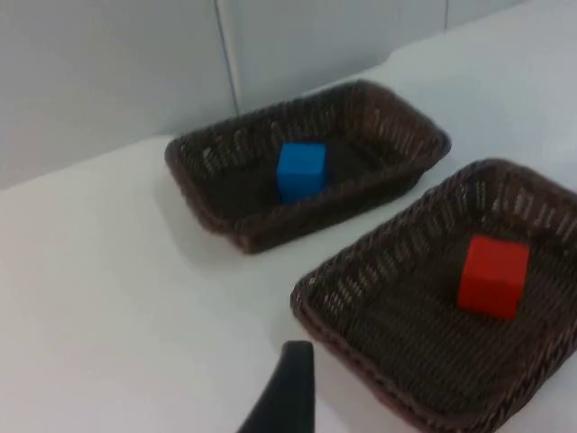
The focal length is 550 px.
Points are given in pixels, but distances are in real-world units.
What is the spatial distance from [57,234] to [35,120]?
15.3cm

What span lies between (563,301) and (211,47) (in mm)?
534

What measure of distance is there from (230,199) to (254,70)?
25.5 cm

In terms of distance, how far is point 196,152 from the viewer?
26.01 inches

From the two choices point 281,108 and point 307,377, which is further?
point 281,108

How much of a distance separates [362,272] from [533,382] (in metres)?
0.173

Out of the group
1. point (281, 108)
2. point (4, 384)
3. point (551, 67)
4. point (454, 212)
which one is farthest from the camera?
point (551, 67)

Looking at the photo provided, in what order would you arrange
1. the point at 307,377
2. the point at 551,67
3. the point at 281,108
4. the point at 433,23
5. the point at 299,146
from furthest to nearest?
the point at 433,23 > the point at 551,67 > the point at 281,108 > the point at 299,146 > the point at 307,377

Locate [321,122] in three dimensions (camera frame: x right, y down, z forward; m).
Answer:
(0.038, -0.135, 0.713)

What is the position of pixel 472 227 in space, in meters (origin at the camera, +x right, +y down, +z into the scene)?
(0.190, 0.001, 0.584)

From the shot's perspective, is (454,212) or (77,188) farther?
(77,188)

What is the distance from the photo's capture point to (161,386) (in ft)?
1.610

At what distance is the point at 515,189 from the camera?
57.0cm

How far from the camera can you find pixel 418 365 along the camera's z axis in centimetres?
47.1

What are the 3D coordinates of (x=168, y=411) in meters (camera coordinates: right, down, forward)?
(-0.105, 0.157, 0.473)

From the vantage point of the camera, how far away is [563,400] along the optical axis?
452 millimetres

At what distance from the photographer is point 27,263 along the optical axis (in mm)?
620

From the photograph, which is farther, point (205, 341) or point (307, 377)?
point (205, 341)

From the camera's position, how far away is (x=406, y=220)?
1.744 feet

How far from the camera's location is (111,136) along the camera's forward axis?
29.79 inches

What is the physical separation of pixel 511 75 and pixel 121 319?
65.0 centimetres

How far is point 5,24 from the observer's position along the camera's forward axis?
0.615 metres

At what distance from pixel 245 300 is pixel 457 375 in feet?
0.692
